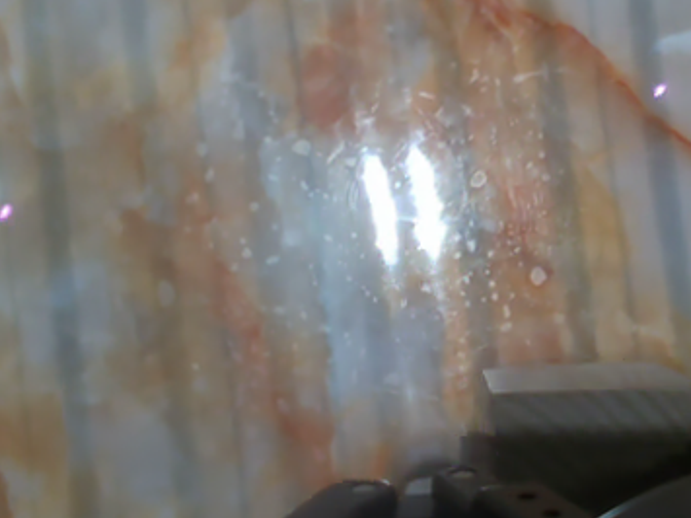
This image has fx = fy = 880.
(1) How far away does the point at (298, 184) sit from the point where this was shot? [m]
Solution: about 0.402 metres
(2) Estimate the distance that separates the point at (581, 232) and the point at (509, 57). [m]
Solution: about 0.086 metres
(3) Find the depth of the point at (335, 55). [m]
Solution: about 0.402 metres
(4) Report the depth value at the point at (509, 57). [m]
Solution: about 0.393 metres
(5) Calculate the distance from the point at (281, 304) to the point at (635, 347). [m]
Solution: about 0.160 metres
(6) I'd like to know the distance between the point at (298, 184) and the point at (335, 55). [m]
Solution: about 0.061 metres
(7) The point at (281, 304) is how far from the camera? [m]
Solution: about 0.401 metres
